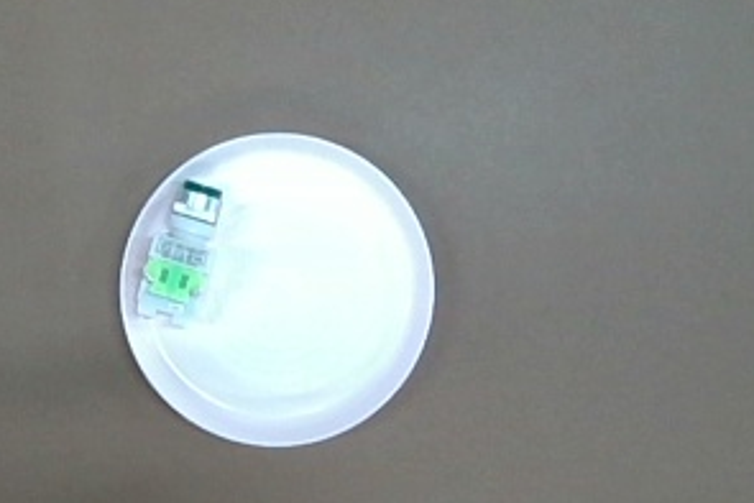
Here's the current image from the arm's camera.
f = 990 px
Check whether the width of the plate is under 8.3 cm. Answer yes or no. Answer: No.
